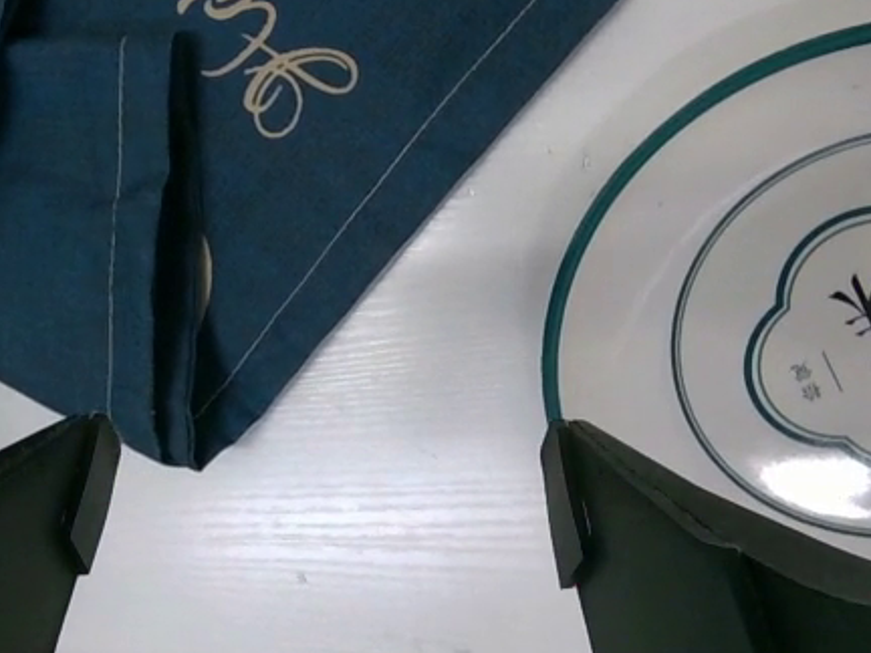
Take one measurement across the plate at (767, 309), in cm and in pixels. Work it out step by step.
Actual span ≈ 13.1 cm
Opposite edges: (764, 59), (764, 502)
Apparent span = 502 − 59 = 443 px
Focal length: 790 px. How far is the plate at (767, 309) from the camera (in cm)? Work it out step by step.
Depth = focal length × actual span ÷ apparent span = 790 × 13.1 ÷ 443 = 23.4 cm
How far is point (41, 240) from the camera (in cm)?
28.3
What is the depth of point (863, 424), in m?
0.229
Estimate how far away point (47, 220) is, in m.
0.280
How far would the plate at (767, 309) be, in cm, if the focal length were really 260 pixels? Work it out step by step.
Depth = focal length × actual span ÷ apparent span = 260 × 13.1 ÷ 443 = 7.7 cm
